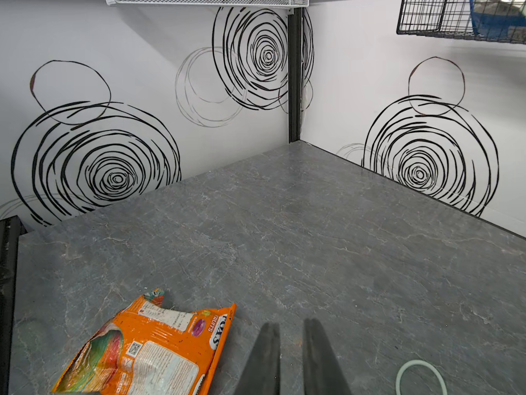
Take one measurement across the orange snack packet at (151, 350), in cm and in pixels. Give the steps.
True span ≈ 13.5 cm
Endpoints: (96, 332), (214, 372)
Span in pixels = √((214 - 96)² + (372 - 332)²) = 125 px
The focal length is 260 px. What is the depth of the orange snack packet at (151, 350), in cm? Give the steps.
Depth = focal length × true span / span in pixels = 260 × 13.5 / 125 = 28.1 cm
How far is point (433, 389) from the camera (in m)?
0.28
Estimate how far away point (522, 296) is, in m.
0.38
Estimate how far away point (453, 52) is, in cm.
52.9
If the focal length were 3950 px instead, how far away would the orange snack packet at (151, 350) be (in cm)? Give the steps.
Depth = focal length × true span / span in pixels = 3950 × 13.5 / 125 = 426.6 cm
